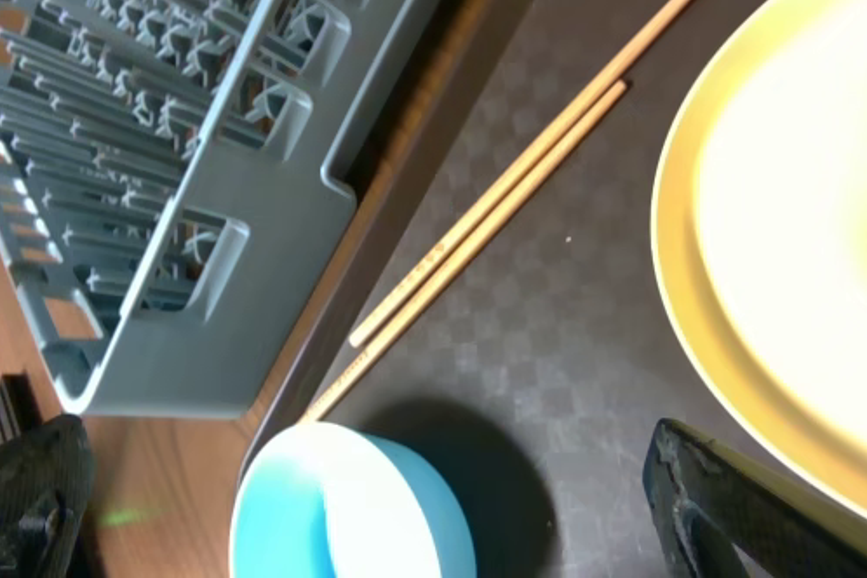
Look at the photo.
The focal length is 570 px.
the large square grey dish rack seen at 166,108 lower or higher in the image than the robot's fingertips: higher
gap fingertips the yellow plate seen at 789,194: 178 millimetres
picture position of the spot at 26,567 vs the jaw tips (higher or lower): lower
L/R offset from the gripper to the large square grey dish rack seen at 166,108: 150 millimetres left
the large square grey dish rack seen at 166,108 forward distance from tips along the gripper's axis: 365 millimetres
